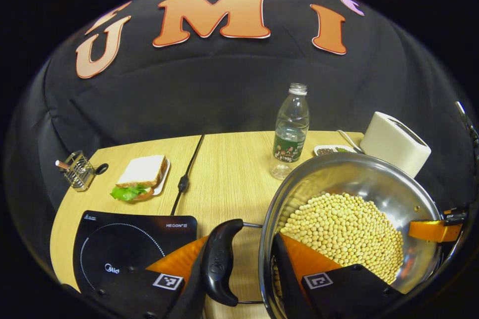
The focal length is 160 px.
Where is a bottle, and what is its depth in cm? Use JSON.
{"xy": [291, 131], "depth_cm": 27.3}
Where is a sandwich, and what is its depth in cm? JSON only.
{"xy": [142, 176], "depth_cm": 29.9}
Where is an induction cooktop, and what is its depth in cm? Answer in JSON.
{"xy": [132, 246], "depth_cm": 17.3}
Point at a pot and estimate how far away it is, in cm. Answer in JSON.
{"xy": [351, 221], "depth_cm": 16.9}
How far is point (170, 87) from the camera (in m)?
0.420
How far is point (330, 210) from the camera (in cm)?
18.8
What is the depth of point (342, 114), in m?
0.494
